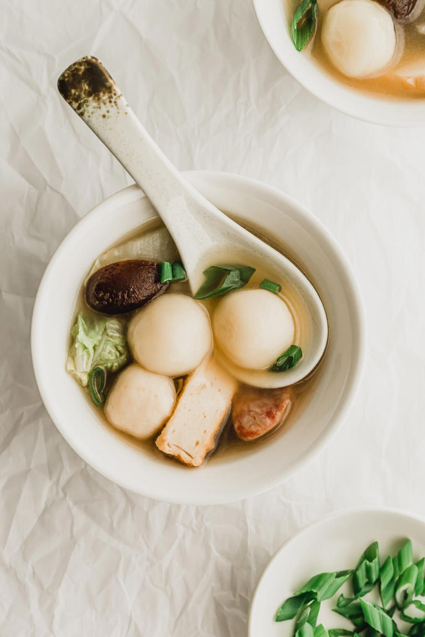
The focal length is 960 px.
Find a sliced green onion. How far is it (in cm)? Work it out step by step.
Pixel: (223, 280)
Endpoints: (195, 294), (254, 268)
Span in pixels = sqrt((254 - 195)^2 + (294 - 268)^2) = 64 px
True span: about 2.7 cm
Distance = focal length * true span / span in pixels = 960 * 2.7 / 64 = 40.5 cm
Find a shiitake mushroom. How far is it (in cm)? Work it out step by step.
Pixel: (123, 286)
Endpoints: (85, 297), (159, 276)
Span in pixels = sqrt((159 - 85)^2 + (297 - 276)^2) = 77 px
True span: about 3.1 cm
Distance = focal length * true span / span in pixels = 960 * 3.1 / 77 = 38.6 cm
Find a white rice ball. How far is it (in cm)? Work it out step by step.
Pixel: (170, 335)
Endpoints: (133, 356), (207, 314)
Span in pixels = sqrt((207 - 133)^2 + (356 - 314)^2) = 85 px
True span: about 3.6 cm
Distance = focal length * true span / span in pixels = 960 * 3.6 / 85 = 40.7 cm
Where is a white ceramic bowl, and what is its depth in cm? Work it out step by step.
Pixel: (225, 468)
Endpoints: (41, 393), (360, 302)
Span in pixels = sqrt((360 - 41)^2 + (393 - 302)^2) = 332 px
True span: about 13.2 cm
Distance = focal length * true span / span in pixels = 960 * 13.2 / 332 = 38.2 cm
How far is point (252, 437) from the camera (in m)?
0.405
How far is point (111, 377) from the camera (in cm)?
40.8
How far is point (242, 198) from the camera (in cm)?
38.1
